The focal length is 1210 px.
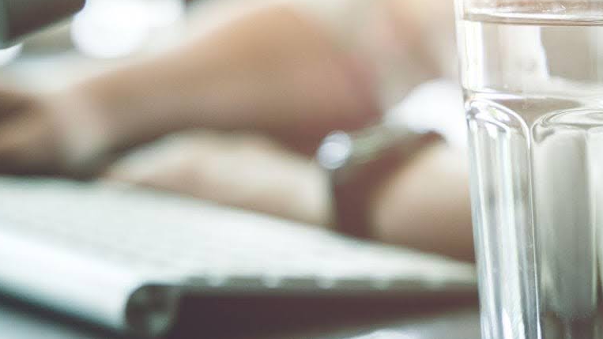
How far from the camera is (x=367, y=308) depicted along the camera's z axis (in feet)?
1.60

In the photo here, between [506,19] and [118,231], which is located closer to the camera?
[506,19]

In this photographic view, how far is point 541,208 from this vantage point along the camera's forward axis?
0.34 m

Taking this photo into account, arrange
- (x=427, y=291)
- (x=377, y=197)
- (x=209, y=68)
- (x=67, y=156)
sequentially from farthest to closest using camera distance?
(x=209, y=68) → (x=67, y=156) → (x=377, y=197) → (x=427, y=291)

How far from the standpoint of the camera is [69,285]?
46 cm

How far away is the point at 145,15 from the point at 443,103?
1.39m

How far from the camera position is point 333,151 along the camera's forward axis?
681mm

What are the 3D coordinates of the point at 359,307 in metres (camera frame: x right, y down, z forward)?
(0.02, 0.06, 0.49)

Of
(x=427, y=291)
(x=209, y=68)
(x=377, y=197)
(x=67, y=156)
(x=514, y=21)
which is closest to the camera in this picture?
(x=514, y=21)

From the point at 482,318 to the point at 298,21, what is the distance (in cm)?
78

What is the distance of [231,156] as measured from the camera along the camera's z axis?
32.8 inches

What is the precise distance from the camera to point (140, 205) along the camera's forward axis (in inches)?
25.6

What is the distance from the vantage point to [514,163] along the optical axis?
1.13 ft

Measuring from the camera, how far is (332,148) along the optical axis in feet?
2.25

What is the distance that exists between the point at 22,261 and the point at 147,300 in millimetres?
73

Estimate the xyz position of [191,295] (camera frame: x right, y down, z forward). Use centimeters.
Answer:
(-4, 5, 46)

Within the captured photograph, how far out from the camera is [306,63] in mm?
1078

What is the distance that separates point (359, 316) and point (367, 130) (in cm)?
27

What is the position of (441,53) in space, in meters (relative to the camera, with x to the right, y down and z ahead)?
(0.13, -0.11, 1.09)

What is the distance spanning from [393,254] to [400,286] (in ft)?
0.29

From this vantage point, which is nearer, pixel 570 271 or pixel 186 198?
pixel 570 271

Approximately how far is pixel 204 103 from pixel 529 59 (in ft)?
2.29
